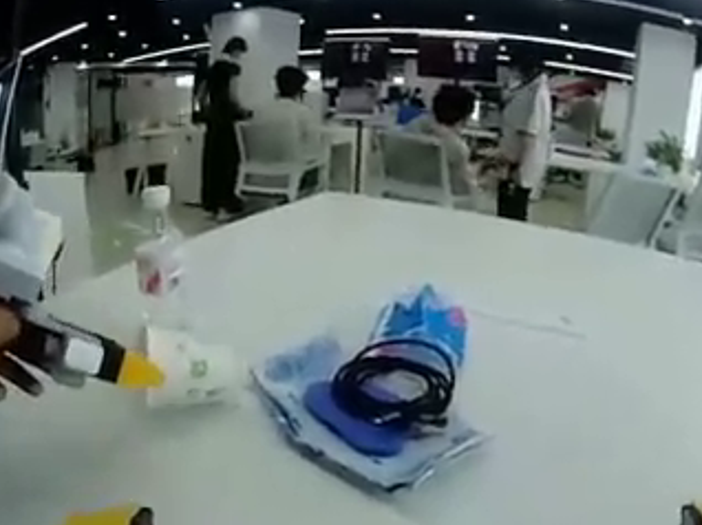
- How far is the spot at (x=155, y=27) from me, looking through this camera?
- roughly 591.4 cm
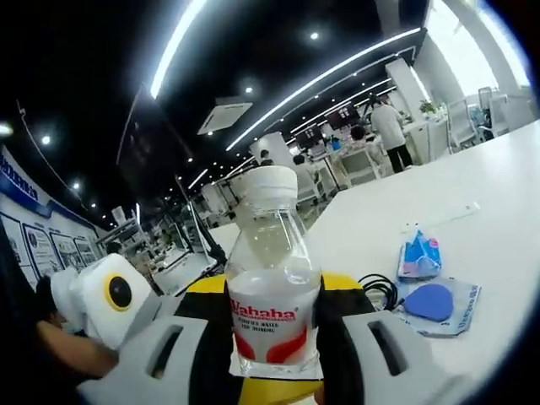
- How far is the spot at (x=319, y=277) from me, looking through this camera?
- roughly 8.7 cm
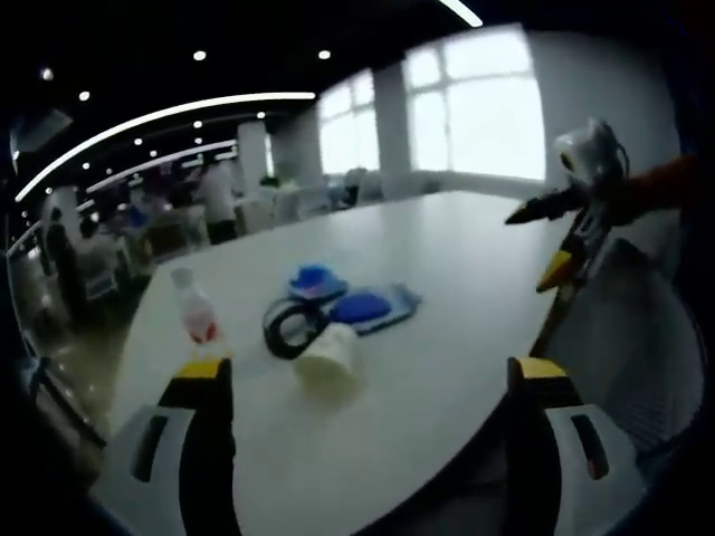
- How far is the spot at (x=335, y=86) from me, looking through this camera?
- roughly 354.8 cm
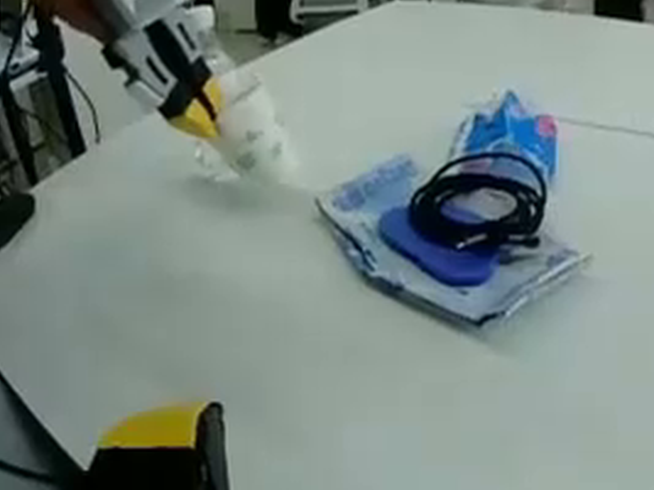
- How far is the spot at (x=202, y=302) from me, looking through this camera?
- roughly 39.7 cm
